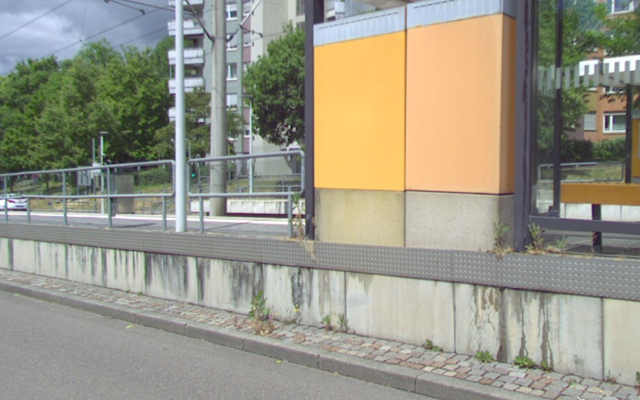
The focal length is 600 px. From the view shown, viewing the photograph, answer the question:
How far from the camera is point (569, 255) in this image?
412cm

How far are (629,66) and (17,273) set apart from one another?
1024 cm

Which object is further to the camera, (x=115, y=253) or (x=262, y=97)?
(x=262, y=97)

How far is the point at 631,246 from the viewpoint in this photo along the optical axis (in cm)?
405

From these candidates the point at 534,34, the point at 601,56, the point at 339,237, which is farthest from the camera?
the point at 339,237

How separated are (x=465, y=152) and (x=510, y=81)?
2.10 ft

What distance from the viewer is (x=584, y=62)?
4.10 metres

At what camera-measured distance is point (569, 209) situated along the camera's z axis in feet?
14.0

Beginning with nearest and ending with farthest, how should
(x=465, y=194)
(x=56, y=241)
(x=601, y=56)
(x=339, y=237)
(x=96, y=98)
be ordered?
(x=601, y=56) < (x=465, y=194) < (x=339, y=237) < (x=56, y=241) < (x=96, y=98)

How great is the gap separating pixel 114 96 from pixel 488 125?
6307 cm

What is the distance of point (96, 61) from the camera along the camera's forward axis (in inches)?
2945

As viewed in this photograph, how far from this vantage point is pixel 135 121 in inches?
2404

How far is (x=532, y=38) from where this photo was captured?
173 inches

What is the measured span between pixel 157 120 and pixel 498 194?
61923mm

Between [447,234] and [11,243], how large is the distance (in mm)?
9222

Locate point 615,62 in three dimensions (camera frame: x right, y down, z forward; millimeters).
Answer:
(2008, -907, 3918)

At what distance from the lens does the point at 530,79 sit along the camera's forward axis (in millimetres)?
4408

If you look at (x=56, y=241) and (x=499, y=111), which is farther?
(x=56, y=241)

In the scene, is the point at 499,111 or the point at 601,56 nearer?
the point at 601,56

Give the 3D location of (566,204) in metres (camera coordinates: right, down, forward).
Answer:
(1.79, 0.03, 4.22)

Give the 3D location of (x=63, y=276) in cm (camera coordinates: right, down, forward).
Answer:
(-400, 116, 981)

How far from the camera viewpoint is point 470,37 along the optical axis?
465 centimetres

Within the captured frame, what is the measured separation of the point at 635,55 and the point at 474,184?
4.76ft
